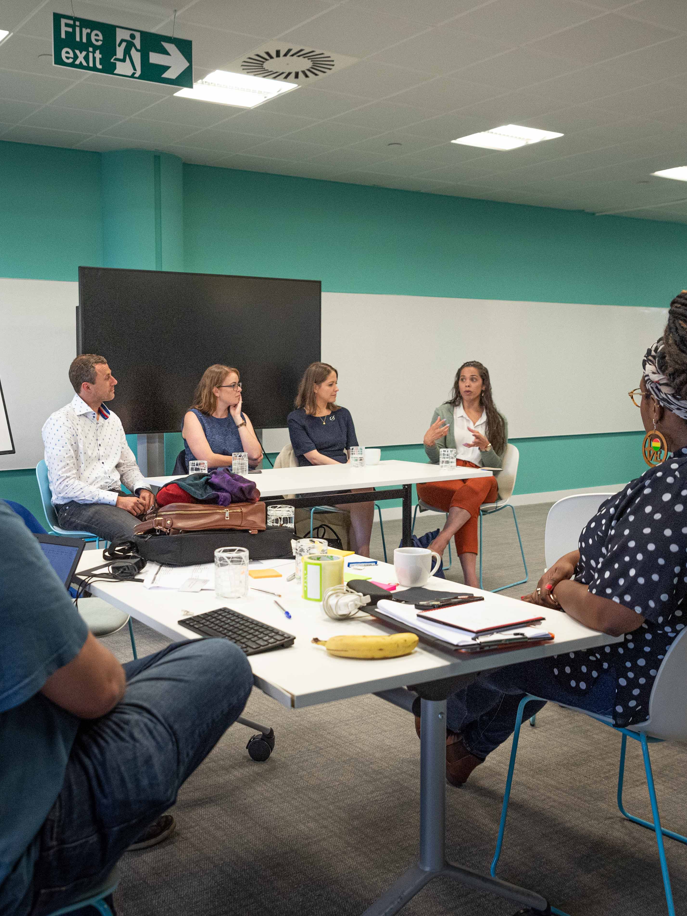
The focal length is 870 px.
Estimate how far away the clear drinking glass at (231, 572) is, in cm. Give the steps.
Edges: (231, 546), (231, 598)
True span ~ 12.3 cm
Apparent span = 598 - 546 = 52 px
Depth = focal length * true span / apparent span = 870 * 12.3 / 52 = 205.8 cm
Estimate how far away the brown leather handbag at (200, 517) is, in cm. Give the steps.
Edges: (136, 524), (266, 521)
True span ~ 37.6 cm
Apparent span = sqrt((266 - 136)**2 + (524 - 521)**2) = 130 px
Depth = focal length * true span / apparent span = 870 * 37.6 / 130 = 251.6 cm
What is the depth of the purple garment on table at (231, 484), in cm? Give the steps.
Edges: (208, 484), (256, 484)
True span ~ 15.0 cm
Apparent span = 256 - 208 = 48 px
Depth = focal length * true span / apparent span = 870 * 15.0 / 48 = 271.9 cm
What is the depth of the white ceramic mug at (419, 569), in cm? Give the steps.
Edges: (393, 564), (439, 564)
True span ~ 11.0 cm
Apparent span = 439 - 393 = 46 px
Depth = focal length * true span / apparent span = 870 * 11.0 / 46 = 208.0 cm
